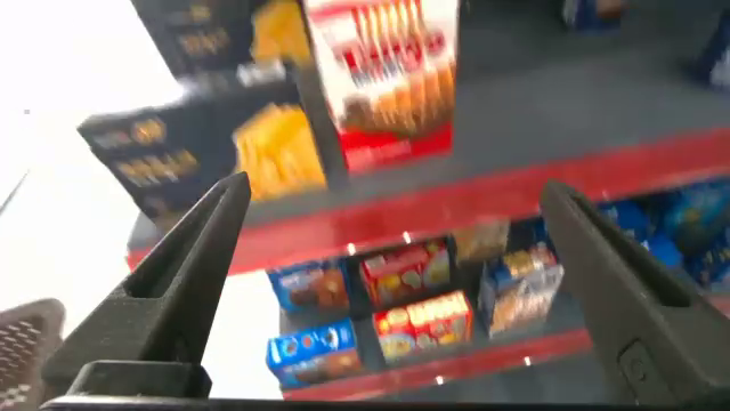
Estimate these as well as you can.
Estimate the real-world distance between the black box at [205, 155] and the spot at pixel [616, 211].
Going straight from the black box at [205, 155] to the spot at pixel [616, 211] covers 59.4 centimeters.
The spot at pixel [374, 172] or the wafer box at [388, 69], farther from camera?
Seen from the camera, of the spot at pixel [374, 172] and the wafer box at [388, 69] the further one is the spot at pixel [374, 172].
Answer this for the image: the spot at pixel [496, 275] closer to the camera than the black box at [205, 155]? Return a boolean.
false
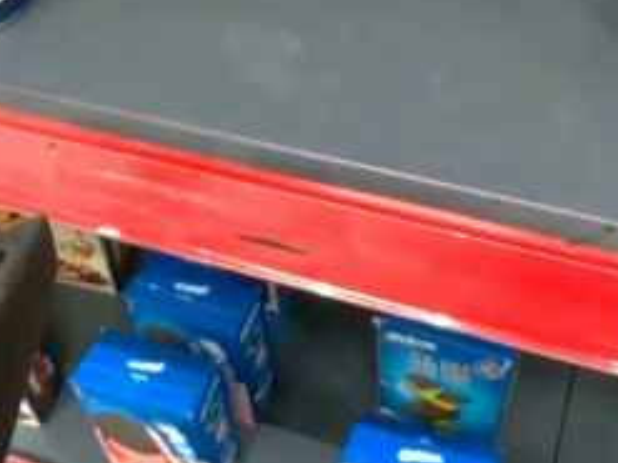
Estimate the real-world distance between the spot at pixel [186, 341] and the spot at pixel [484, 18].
Going straight from the spot at pixel [186, 341] to the spot at pixel [484, 18] covers 33.6 centimeters.
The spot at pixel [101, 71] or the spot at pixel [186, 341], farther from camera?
Seen from the camera, of the spot at pixel [101, 71] and the spot at pixel [186, 341] the further one is the spot at pixel [186, 341].
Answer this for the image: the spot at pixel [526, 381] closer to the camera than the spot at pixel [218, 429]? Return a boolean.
false
